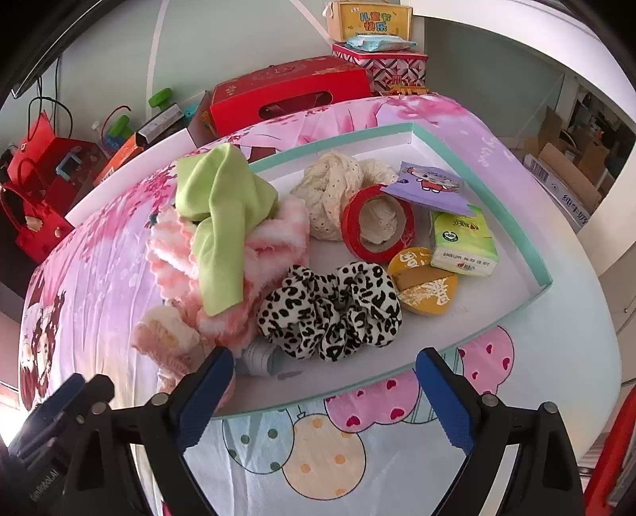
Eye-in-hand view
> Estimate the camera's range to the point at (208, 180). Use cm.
14.8 centimeters
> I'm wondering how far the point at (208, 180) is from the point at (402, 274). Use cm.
14.8 centimeters
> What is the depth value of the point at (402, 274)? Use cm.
15.7 centimeters
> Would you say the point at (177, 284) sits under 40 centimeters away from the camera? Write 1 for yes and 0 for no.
1
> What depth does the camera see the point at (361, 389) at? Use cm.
14.8 centimeters
